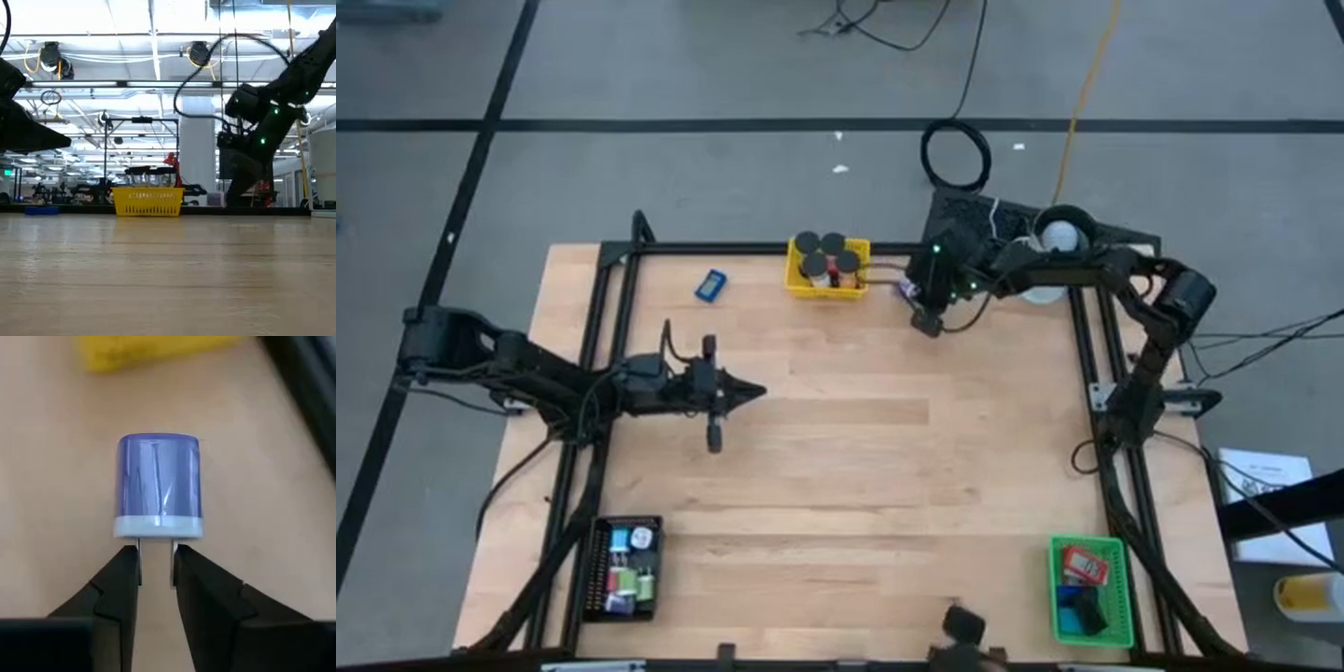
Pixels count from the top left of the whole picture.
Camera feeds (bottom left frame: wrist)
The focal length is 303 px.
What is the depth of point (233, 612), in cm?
6.1
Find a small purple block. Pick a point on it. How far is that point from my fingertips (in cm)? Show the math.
Where the fingertips would meet: at (156, 554), depth ≈ 10.9 cm
Small purple block: at (159, 476), depth ≈ 10.0 cm
Ahead = object depth − fingertip depth = 10.0 − 10.9 = -0.9 cm
Right of the fingertips ≈ 0.0 cm
Down from the fingertips ≈ -2.7 cm
Distance = √(ahead² + right² + down²) = √((-0.9)² + 0.0² + (-2.7)²) = 2.8 cm
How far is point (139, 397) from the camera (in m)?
0.16
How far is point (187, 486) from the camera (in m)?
0.10
